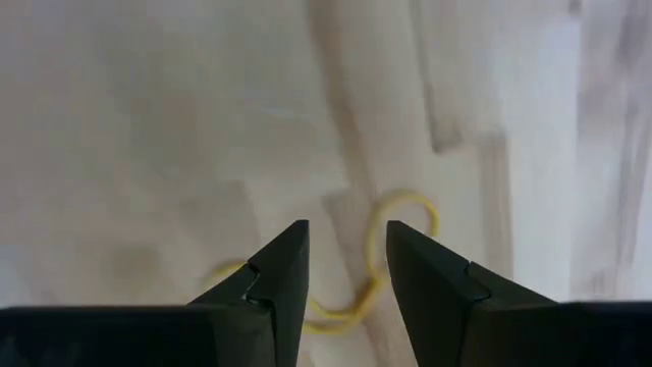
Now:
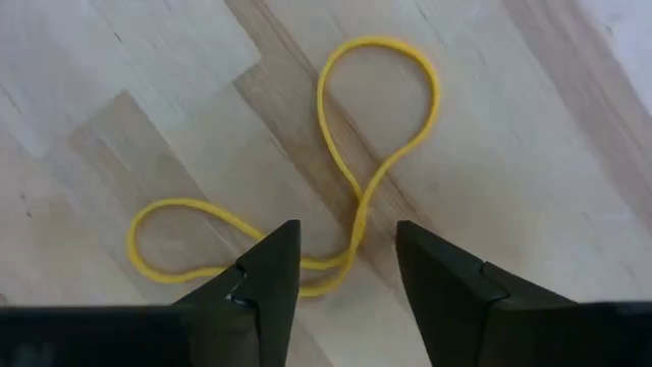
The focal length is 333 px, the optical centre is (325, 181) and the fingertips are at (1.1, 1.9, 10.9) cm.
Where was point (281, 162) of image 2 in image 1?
[335, 255]
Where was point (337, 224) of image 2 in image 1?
[353, 294]
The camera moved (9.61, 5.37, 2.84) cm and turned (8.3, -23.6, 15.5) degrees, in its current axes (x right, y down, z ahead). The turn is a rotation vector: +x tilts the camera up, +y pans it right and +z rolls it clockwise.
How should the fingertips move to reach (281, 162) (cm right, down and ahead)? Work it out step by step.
Match in image 1: (335, 255)
Lens distortion: small
With the camera's turn undone = (335, 255) rotated by (-8.3, 23.6, -15.5) degrees = (517, 293)
Parallax in x = 517 − 281 = 236 px
Pixels from centre = 517 − 325 = 192 px
Depth = (focal length × move right − pixels from centre × move ahead) ÷ parallax = (333 × 9.61 − 192 × 2.84) ÷ 236 = (3200.13 − 545.28) ÷ 236 = 2654.85 ÷ 236 = 11.2 cm
Right of the camera = (x − centre x) × depth ÷ focal length = (281 − 325) × 11.2 ÷ 333 = -1.5 cm
Down from the camera = (y − centre y) × depth ÷ focal length = (162 − 181) × 11.2 ÷ 333 = -0.6 cm
From the fingertips = (right, down, depth) − fingertips = (-1.5, -0.6, 11.2) − (1.1, 1.9, 10.9) = (-2.6, -2.5, 0.3) cm
Between the fingers? no
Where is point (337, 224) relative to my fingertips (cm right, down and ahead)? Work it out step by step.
Match in image 1: (353, 294)
Lens distortion: small
With the camera's turn undone = (353, 294) rotated by (-8.3, 23.6, -15.5) degrees = (557, 339)
Parallax in x = 557 − 337 = 220 px
Pixels from centre = 557 − 325 = 232 px
Depth = (focal length × move right − pixels from centre × move ahead) ÷ parallax = (333 × 9.61 − 232 × 2.84) ÷ 220 = (3200.13 − 658.88) ÷ 220 = 2541.25 ÷ 220 = 11.6 cm
Right of the camera = (x − centre x) × depth ÷ focal length = (337 − 325) × 11.6 ÷ 333 = 0.4 cm
Down from the camera = (y − centre y) × depth ÷ focal length = (224 − 181) × 11.6 ÷ 333 = 1.5 cm
From the fingertips = (right, down, depth) − fingertips = (0.4, 1.5, 11.6) − (1.1, 1.9, 10.9) = (-0.7, -0.4, 0.7) cm
Between the fingers? maybe
